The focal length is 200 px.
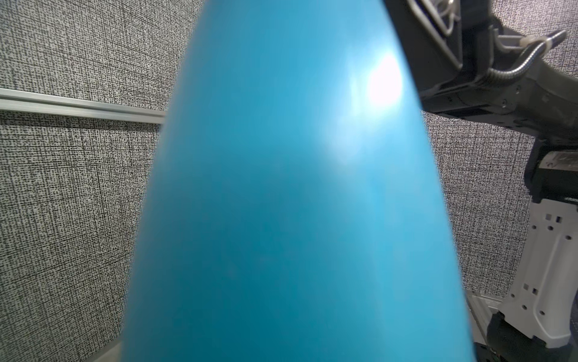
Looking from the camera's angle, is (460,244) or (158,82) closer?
(158,82)

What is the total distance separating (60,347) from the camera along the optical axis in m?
0.385

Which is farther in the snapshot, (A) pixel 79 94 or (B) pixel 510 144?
(B) pixel 510 144

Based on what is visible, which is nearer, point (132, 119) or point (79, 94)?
point (79, 94)

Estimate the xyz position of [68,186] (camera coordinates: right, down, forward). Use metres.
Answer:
(-0.430, 0.004, 0.380)

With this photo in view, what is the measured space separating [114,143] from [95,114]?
2.42 inches

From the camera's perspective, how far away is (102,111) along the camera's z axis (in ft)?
1.320

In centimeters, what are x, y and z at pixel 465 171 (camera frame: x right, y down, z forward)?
(48.3, -3.5, 57.3)

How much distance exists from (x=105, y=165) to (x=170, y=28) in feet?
1.178

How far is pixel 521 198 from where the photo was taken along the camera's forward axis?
0.536 metres

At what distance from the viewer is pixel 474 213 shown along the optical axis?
1.899 ft

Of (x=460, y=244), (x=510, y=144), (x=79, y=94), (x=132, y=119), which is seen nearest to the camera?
(x=79, y=94)

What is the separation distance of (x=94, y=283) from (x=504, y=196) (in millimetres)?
1017

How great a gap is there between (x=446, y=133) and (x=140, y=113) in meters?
0.797

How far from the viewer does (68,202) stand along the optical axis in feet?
1.252

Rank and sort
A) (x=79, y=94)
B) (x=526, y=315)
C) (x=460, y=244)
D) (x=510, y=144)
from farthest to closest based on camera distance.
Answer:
1. (x=460, y=244)
2. (x=510, y=144)
3. (x=79, y=94)
4. (x=526, y=315)

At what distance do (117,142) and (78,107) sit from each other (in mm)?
83

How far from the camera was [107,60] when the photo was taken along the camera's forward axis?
1.354ft

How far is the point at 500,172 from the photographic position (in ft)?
1.786

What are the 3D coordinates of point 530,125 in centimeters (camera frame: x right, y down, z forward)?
(26.3, -6.3, 22.5)

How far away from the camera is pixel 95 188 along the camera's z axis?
415 mm

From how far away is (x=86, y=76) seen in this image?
38.8 centimetres

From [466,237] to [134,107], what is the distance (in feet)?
3.054
